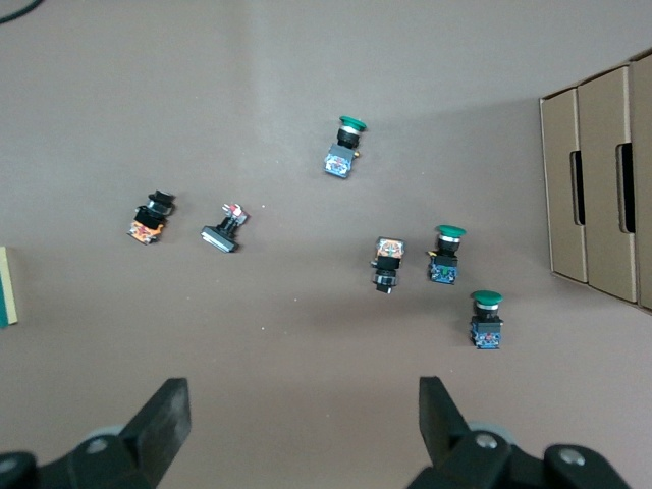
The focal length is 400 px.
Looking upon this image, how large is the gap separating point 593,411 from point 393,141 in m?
0.500

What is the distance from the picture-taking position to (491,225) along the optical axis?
55.7 cm

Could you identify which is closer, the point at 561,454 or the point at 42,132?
the point at 561,454

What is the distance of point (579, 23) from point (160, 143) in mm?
595

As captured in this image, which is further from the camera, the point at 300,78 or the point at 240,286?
the point at 240,286

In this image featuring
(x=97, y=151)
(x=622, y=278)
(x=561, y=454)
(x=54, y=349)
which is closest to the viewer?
(x=561, y=454)

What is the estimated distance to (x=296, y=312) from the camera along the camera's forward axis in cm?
58.9

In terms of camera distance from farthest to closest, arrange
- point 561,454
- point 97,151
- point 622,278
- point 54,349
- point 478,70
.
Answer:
point 54,349 → point 97,151 → point 478,70 → point 622,278 → point 561,454

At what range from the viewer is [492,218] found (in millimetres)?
556

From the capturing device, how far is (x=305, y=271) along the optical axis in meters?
0.580

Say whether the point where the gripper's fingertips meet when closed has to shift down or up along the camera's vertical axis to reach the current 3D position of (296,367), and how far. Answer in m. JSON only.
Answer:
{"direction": "down", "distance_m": 0.125}

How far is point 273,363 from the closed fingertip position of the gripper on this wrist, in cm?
46.0

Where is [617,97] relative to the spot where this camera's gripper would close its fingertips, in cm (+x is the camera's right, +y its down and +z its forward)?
(29.4, -20.6, 21.9)

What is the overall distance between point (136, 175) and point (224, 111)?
16.2cm

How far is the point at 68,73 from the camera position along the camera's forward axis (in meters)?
0.560

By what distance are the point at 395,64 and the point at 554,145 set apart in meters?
0.236

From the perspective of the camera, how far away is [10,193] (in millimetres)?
588

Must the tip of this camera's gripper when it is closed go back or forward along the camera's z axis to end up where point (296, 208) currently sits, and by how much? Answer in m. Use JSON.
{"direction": "forward", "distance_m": 0.405}

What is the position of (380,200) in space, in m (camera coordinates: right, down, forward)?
(0.074, -0.065, 0.561)

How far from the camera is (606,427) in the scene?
0.587 metres

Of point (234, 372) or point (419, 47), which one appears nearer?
point (419, 47)

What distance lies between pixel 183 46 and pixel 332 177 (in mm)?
277

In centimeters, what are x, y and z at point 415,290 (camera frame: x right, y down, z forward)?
(12.6, 6.5, 57.5)

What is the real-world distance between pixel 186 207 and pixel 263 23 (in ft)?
0.912

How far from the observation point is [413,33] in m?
0.529

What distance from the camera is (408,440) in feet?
1.990

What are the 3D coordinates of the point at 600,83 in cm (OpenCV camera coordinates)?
(28.2, -16.9, 40.4)
